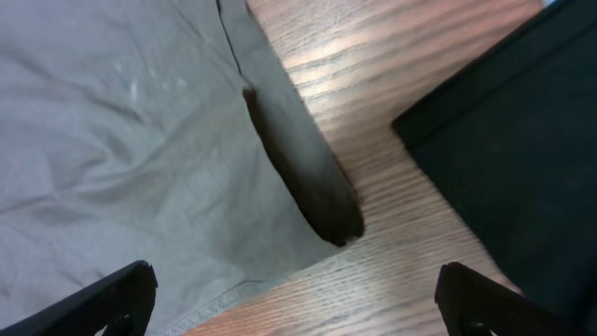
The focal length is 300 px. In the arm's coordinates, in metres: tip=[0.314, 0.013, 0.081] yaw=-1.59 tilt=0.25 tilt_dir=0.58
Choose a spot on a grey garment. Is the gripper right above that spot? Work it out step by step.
Grey garment: at (140, 177)
Going straight down, the gripper lands at: (317, 192)
Gap right in the picture ≈ -0.117 m
Gap up in the picture ≈ 0.004 m
Picture right, in the arm's axes = (cos(yaw), sin(yaw)) = (cos(-1.59), sin(-1.59)) = (-0.019, -1.000)
Picture up, in the arm's axes = (-sin(yaw), cos(yaw)) = (1.000, -0.019)
Move = gap right × picture right + gap up × picture up = -0.117 × (-0.019, -1.000) + 0.004 × (1.000, -0.019) = (0.006, 0.117) m
Goal = tip + move = (0.314, 0.013) + (0.006, 0.117) = (0.320, 0.130) m
Distance to move = √(0.006² + 0.117²) = 0.117 m
Lined up (within 0.02 m)? 0.117 ≥ 0.02, so no
